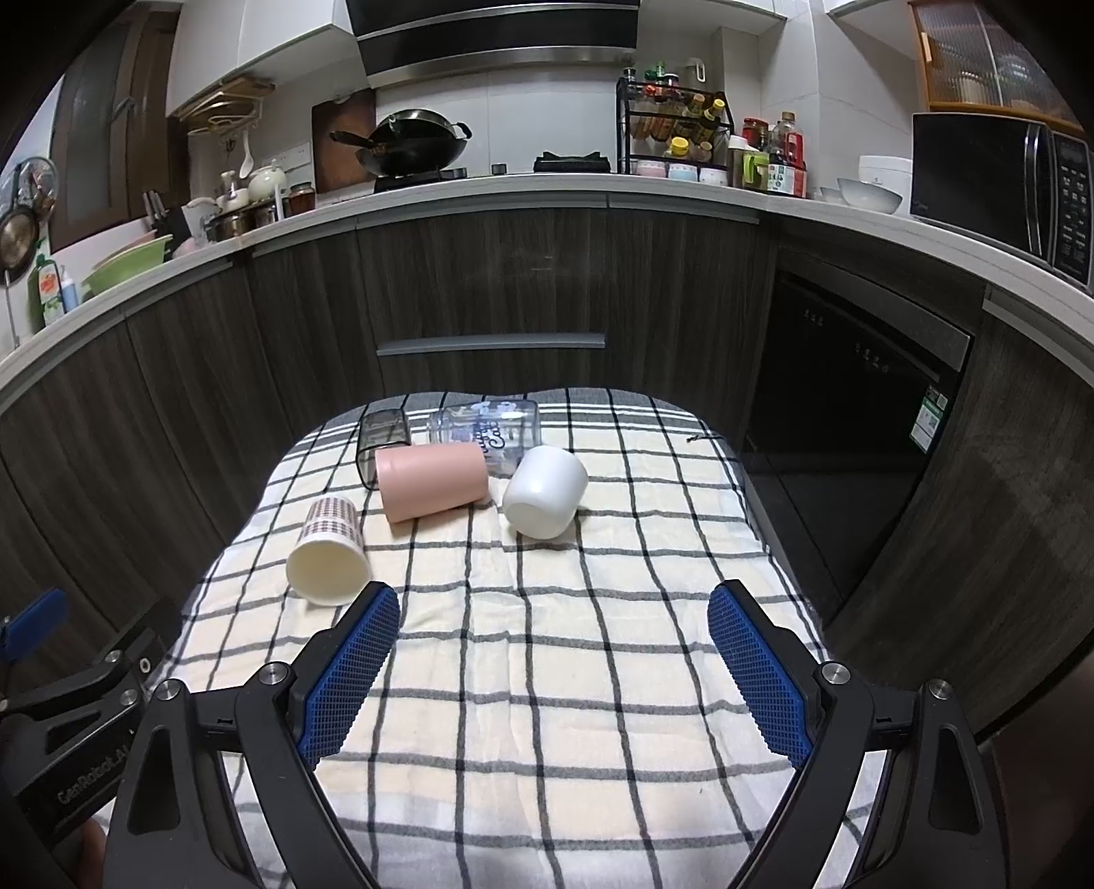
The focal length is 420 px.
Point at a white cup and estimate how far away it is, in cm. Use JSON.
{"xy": [545, 493], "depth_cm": 35.3}
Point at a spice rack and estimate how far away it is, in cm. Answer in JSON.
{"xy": [677, 137], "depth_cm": 88.2}
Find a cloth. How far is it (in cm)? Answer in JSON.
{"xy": [548, 650], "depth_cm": 29.1}
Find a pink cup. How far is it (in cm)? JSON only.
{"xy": [435, 479], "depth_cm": 38.1}
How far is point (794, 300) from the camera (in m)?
0.733
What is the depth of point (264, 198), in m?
0.991
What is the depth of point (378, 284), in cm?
88.9
